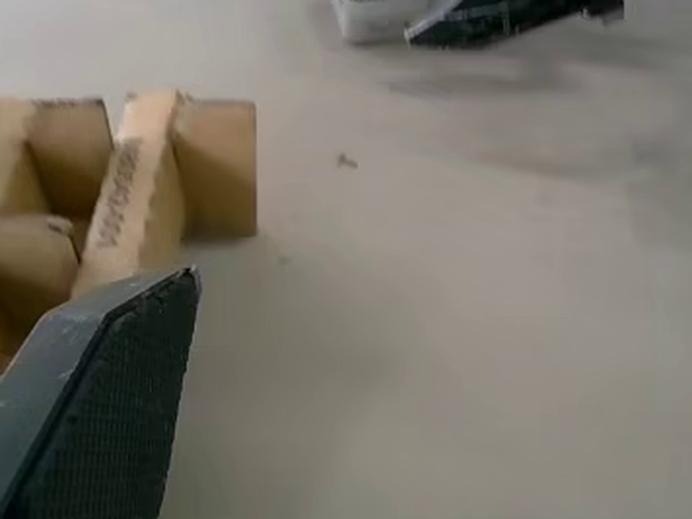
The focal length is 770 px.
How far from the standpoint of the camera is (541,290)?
0.240 meters

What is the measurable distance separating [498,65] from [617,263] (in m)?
0.112

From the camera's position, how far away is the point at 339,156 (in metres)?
0.282

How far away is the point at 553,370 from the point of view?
8.66 inches

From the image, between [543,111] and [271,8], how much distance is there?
0.131m

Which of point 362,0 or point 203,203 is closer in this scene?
point 203,203

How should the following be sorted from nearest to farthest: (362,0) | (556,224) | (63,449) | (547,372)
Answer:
(63,449)
(547,372)
(556,224)
(362,0)

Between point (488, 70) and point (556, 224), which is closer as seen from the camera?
point (556, 224)

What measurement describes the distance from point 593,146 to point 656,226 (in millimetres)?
43

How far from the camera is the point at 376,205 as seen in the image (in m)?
0.265

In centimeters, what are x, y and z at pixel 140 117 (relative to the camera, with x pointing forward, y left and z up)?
(23.8, 6.3, 4.4)

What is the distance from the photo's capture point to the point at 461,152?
0.284 metres

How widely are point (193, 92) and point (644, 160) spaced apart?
175 mm

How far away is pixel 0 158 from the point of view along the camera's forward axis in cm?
22.7

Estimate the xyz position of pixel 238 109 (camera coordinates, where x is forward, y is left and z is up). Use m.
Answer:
(0.227, 0.031, 0.044)

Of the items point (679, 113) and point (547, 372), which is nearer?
point (547, 372)

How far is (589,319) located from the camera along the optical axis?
23.3cm

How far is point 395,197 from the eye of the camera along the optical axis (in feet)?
0.880

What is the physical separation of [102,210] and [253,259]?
0.052 meters

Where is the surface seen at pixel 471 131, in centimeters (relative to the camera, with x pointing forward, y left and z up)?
(29.2, -4.8, 4.9)

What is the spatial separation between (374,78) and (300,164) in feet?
0.193

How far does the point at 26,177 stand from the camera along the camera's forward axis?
0.232m

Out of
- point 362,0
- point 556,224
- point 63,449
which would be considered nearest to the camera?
point 63,449
